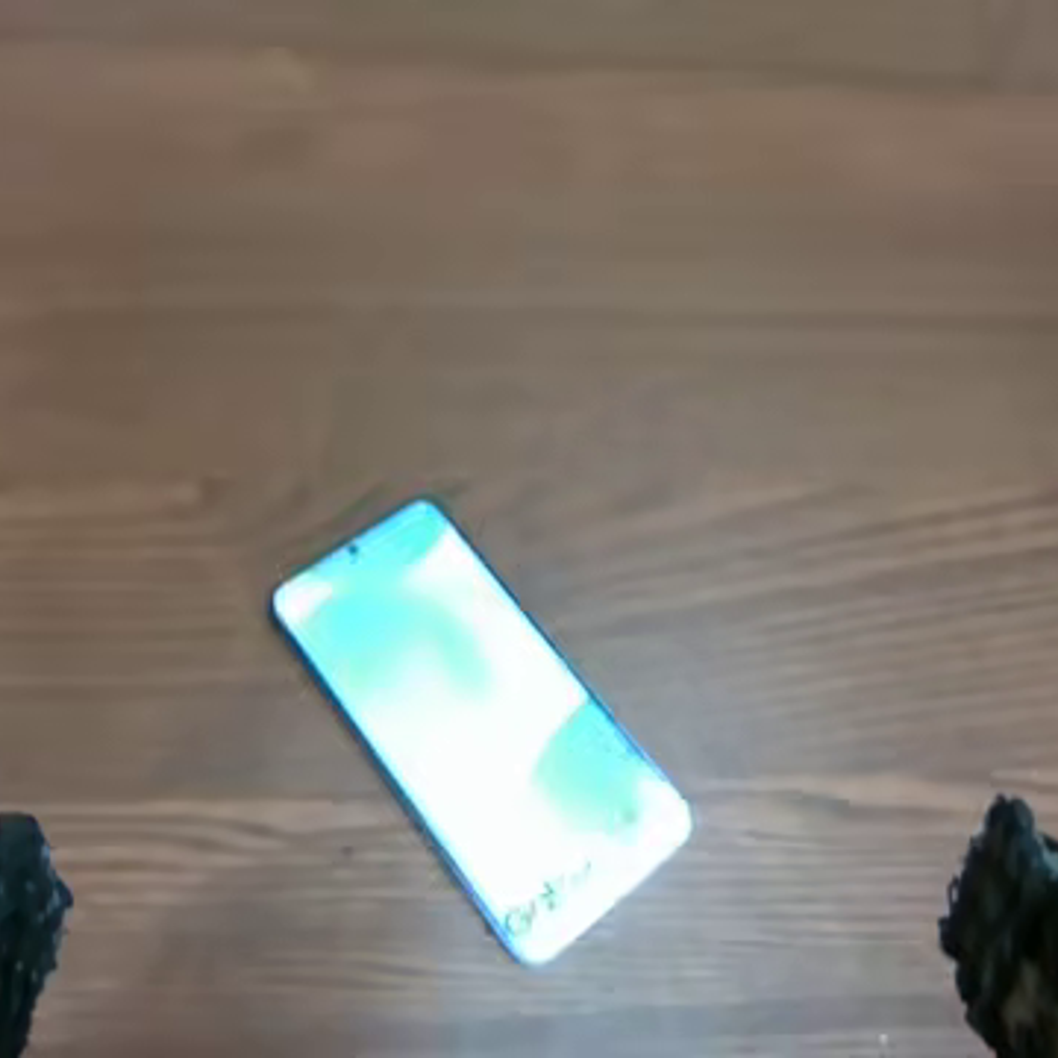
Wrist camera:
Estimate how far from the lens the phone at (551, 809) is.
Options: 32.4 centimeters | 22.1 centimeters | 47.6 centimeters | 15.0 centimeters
32.4 centimeters
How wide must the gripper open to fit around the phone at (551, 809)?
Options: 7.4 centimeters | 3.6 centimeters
7.4 centimeters
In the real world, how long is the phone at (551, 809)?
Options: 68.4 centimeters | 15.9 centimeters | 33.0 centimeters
15.9 centimeters
